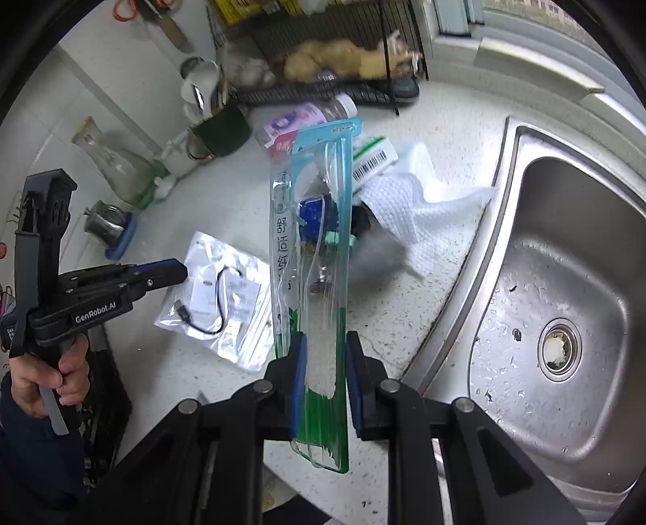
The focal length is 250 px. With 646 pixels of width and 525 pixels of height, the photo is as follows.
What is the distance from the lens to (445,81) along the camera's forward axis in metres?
0.28

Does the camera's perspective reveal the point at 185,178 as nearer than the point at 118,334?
No

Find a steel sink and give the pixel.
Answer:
(565, 307)

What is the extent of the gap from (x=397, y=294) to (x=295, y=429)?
0.478 feet

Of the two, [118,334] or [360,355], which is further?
[118,334]

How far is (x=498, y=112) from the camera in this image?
0.736ft

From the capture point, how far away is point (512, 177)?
19.2 centimetres

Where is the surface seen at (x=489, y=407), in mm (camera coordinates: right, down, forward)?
(237, 190, 258)

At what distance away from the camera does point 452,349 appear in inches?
6.38

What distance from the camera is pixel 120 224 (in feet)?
1.28

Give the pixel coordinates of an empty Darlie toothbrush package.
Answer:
(311, 259)

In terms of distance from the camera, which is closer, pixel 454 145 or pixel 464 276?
pixel 464 276

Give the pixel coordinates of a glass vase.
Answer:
[117, 166]

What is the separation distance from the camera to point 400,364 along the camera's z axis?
170mm

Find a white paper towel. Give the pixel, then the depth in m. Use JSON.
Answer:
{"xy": [424, 210], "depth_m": 0.190}

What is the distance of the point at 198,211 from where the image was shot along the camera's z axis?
13.65 inches

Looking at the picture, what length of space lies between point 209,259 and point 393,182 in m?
0.17

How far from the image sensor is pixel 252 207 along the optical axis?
11.66 inches

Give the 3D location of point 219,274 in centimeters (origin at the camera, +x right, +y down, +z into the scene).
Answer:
(-9.7, -0.1, 21.5)

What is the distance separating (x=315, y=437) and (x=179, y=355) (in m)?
0.22

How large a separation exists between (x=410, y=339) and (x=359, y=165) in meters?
0.14
